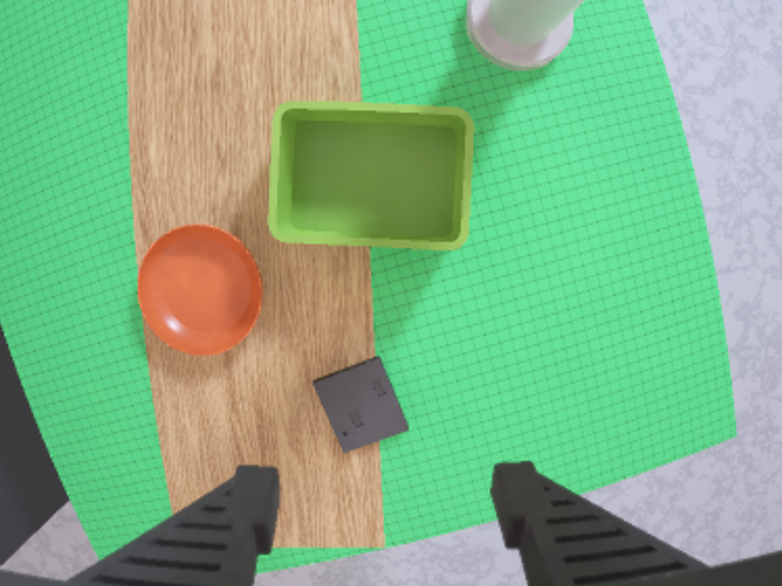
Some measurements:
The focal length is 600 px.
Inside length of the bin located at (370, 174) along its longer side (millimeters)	132mm
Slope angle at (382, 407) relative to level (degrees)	1°
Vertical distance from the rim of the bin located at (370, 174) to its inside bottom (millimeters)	63mm
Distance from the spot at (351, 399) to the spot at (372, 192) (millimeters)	173mm
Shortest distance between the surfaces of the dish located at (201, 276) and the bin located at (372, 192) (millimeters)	33mm
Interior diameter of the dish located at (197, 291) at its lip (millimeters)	108mm
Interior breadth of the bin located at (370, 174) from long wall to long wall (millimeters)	91mm
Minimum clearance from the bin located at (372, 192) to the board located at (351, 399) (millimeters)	97mm
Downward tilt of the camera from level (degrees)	81°
